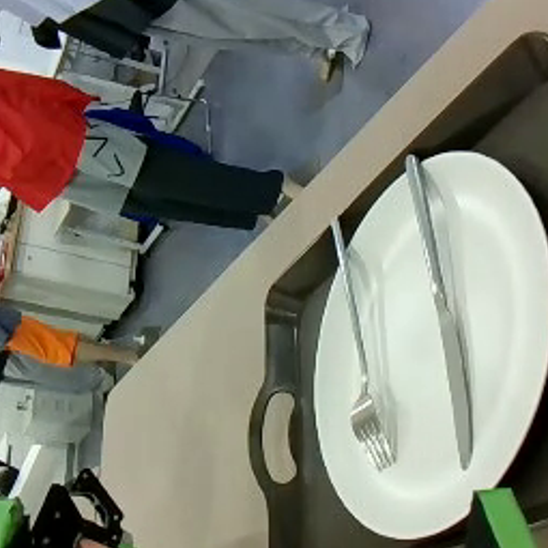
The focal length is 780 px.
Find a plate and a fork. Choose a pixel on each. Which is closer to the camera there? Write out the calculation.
Plate: pixel (488, 228), depth: about 47.2 cm
Fork: pixel (364, 417), depth: about 54.3 cm
Depths: 47.2 < 54.3
Answer: plate
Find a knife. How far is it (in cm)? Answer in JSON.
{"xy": [450, 338], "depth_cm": 48.3}
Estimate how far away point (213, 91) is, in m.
4.24
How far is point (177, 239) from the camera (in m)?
4.50
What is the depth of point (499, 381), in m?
0.44
